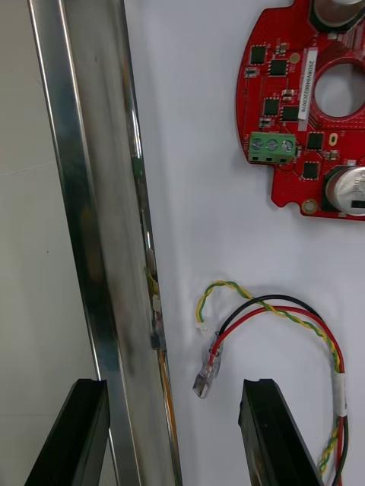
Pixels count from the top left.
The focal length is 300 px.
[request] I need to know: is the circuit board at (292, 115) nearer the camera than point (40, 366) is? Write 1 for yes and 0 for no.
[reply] 1
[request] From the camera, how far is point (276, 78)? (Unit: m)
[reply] Approx. 0.109 m.
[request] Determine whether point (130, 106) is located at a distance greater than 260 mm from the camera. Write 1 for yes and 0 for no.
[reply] 0
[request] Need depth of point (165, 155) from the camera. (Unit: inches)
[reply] Approx. 4.8 in.
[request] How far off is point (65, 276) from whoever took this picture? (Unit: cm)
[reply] Approx. 14.0 cm.
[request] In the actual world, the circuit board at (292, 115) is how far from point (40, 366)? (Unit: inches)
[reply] Approx. 6.5 in.
